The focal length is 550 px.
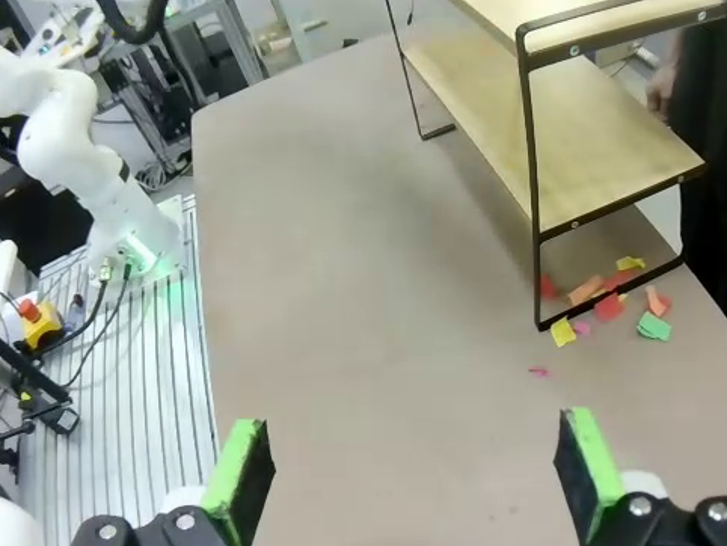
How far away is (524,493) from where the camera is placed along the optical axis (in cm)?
48.2

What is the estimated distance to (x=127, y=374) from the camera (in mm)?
947

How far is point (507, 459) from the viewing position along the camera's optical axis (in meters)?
0.510

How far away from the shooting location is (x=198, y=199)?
0.994 metres

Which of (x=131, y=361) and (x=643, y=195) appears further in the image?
(x=131, y=361)

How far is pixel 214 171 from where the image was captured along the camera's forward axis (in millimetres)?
1028

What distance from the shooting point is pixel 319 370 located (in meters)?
0.663

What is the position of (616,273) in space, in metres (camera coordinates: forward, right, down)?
(0.584, 0.288, 0.002)

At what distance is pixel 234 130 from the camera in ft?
3.607

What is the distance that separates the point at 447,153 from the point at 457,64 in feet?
0.557

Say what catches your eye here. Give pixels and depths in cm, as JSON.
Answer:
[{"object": "shelf", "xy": [564, 52], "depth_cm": 32.7}]

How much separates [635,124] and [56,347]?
1146 mm

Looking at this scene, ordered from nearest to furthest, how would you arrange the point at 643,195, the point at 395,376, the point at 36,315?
the point at 643,195 < the point at 395,376 < the point at 36,315

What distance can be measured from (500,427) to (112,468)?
66.8cm

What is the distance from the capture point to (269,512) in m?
0.569

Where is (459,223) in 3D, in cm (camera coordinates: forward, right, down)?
(72.0, 12.7, -6.5)

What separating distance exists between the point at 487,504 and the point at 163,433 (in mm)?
573

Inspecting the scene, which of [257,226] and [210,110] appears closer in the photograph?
[257,226]
